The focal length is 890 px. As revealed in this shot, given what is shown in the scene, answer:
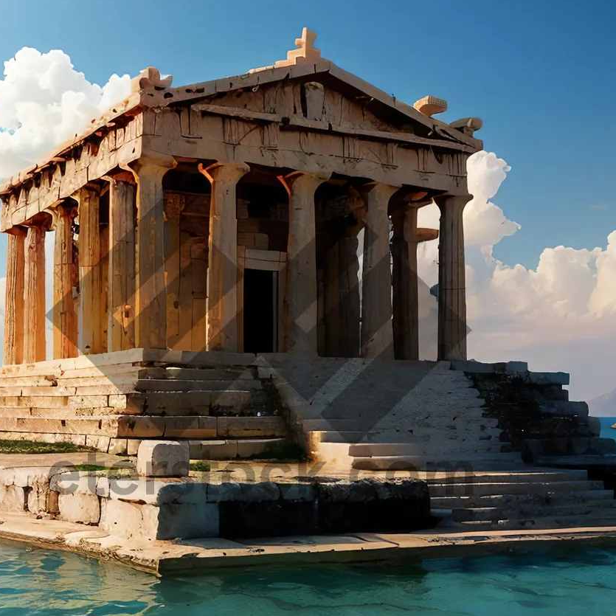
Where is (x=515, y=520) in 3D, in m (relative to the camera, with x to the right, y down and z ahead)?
(2.73, 2.81, 11.86)

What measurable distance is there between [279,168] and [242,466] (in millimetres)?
9438

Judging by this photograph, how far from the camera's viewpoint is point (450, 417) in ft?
55.2

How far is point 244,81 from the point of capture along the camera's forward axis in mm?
19794

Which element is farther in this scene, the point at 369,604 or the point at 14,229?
the point at 14,229

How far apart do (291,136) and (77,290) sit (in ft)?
27.3

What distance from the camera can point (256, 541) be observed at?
991cm

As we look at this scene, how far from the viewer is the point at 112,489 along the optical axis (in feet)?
33.8

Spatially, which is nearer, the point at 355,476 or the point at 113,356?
the point at 355,476

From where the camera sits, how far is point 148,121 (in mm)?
18990

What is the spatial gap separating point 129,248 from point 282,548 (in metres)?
11.9

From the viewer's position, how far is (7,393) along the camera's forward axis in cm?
2046

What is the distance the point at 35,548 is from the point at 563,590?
19.4 feet

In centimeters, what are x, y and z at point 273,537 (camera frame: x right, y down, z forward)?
(-40, 264, 1017)

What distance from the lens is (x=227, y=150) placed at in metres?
19.9

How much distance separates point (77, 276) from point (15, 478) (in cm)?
1359

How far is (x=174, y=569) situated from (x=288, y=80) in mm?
14185

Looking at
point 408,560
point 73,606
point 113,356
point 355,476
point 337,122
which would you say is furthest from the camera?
point 337,122

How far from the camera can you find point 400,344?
78.5 feet

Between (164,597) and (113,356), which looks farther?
(113,356)

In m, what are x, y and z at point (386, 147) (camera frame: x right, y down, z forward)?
(1.90, -3.93, 22.05)

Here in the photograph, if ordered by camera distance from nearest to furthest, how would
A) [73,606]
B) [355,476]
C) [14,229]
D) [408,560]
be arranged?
[73,606]
[408,560]
[355,476]
[14,229]

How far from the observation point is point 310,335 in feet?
66.6
